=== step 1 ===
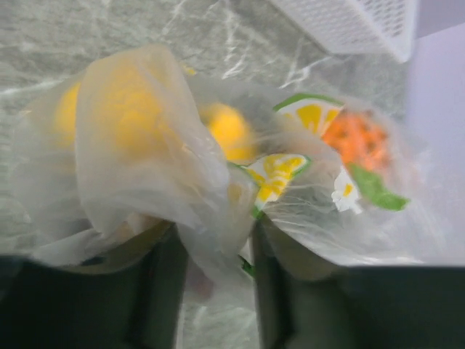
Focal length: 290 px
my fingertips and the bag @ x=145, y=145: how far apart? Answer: about 2.0 inches
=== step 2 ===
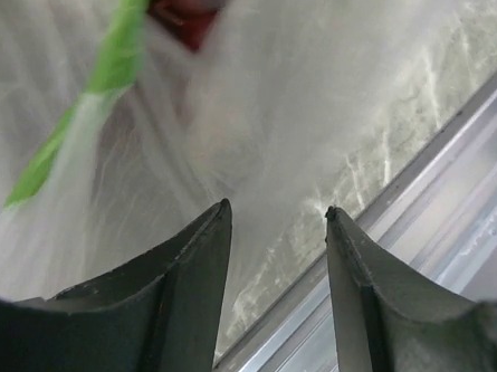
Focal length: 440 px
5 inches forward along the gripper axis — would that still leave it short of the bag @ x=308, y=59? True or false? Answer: false
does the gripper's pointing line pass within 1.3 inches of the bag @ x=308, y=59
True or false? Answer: true
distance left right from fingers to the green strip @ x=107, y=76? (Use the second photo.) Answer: 2.7 inches left
